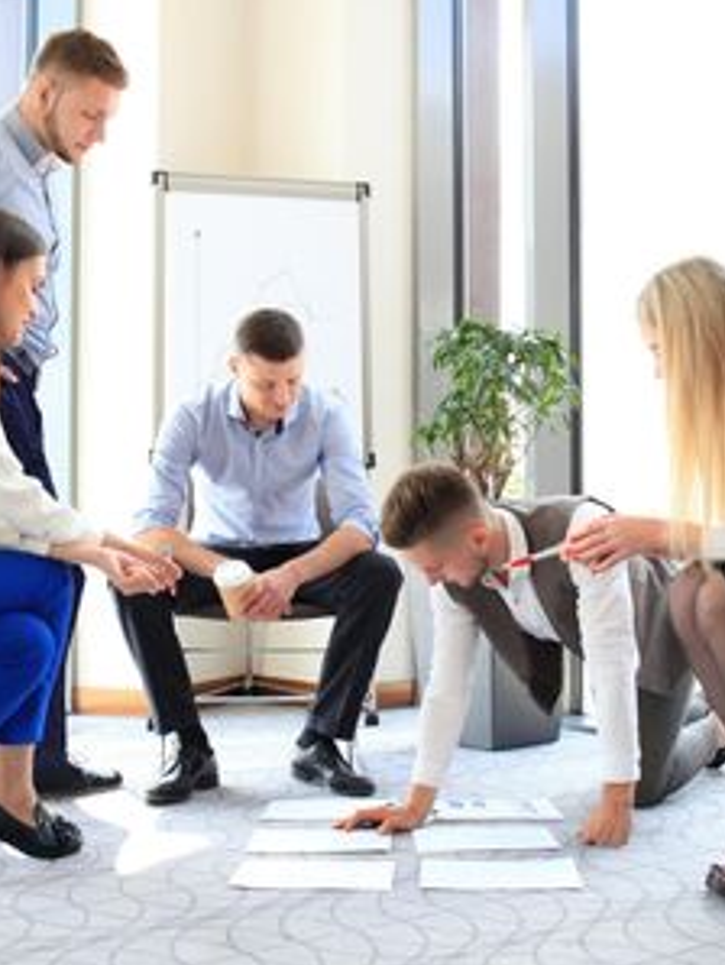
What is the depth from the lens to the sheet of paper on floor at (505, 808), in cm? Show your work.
Opposite edges: (432, 811), (560, 811)
Actual size parallel to the image plane ≈ 24.7 cm
Size in pixels = 560 - 432 = 128 px
Focal length ≈ 1300 px
Depth = focal length × actual size / size in pixels = 1300 × 24.7 / 128 = 250.9 cm
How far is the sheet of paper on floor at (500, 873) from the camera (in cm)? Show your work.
Opposite edges: (419, 874), (581, 873)
Actual size parallel to the image plane ≈ 25.7 cm
Size in pixels = √((581 - 419)² + (874 - 873)²) = 162 px
Depth = focal length × actual size / size in pixels = 1300 × 25.7 / 162 = 206.2 cm
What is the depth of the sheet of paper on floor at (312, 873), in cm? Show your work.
Opposite edges: (232, 872), (394, 874)
Actual size parallel to the image plane ≈ 25.8 cm
Size in pixels = √((394 - 232)² + (874 - 872)²) = 162 px
Depth = focal length × actual size / size in pixels = 1300 × 25.8 / 162 = 207.0 cm
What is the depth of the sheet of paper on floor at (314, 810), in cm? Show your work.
Opposite edges: (262, 809), (385, 803)
Actual size parallel to the image plane ≈ 24.3 cm
Size in pixels = √((385 - 262)² + (809 - 803)²) = 123 px
Depth = focal length × actual size / size in pixels = 1300 × 24.3 / 123 = 256.8 cm
